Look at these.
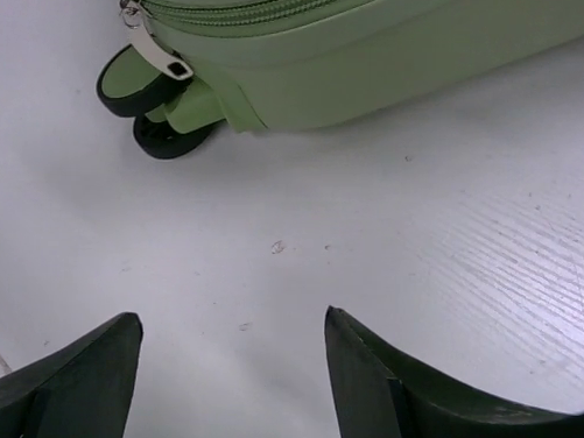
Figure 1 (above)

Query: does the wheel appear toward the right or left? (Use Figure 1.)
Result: Left.
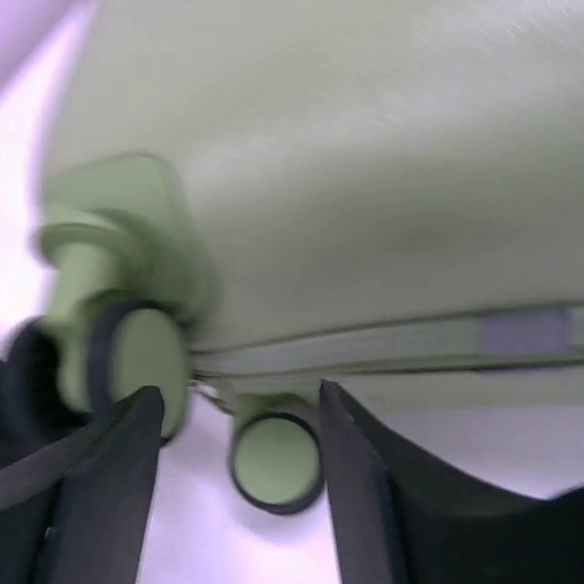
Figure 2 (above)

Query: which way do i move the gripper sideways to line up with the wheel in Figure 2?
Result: Left.
